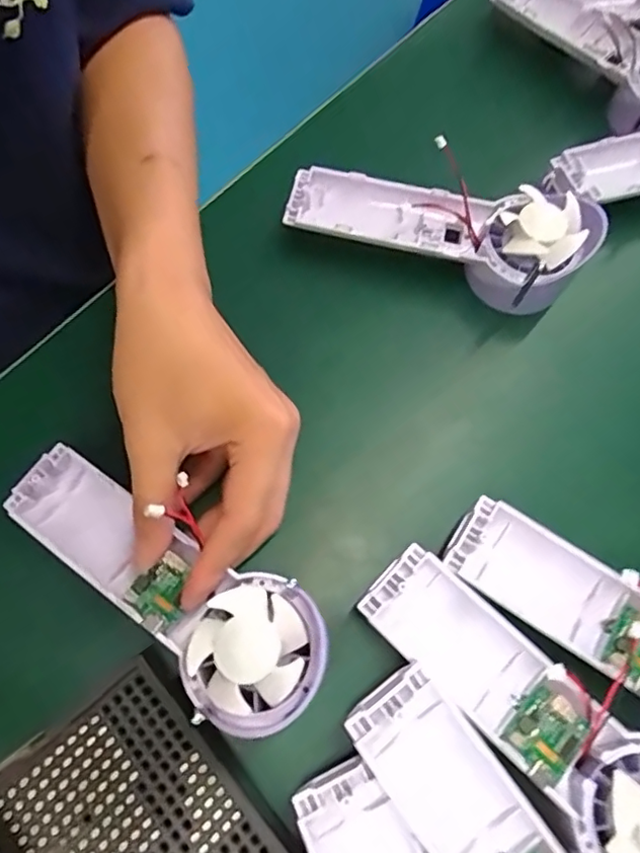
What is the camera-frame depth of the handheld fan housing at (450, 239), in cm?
33.4
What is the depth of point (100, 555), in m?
0.243
